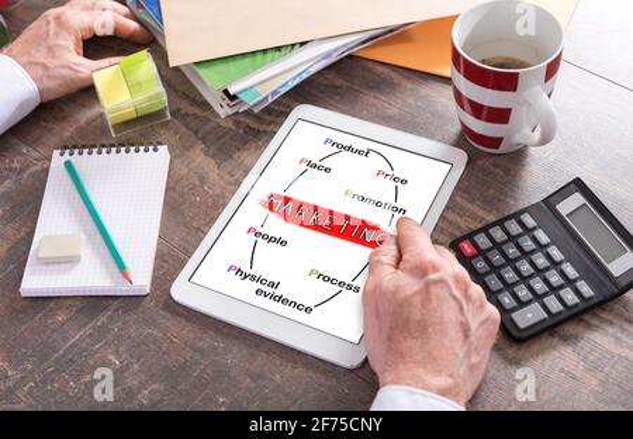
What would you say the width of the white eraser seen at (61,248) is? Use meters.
Something like 0.021 m.

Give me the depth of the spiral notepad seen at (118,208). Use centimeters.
103.7 cm or so.

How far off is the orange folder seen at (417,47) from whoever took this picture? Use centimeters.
Maybe 113.3 cm.

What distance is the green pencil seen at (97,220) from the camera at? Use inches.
Close to 40.3 in.

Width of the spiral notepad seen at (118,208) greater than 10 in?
Nope

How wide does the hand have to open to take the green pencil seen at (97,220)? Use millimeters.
Just about 6 mm.

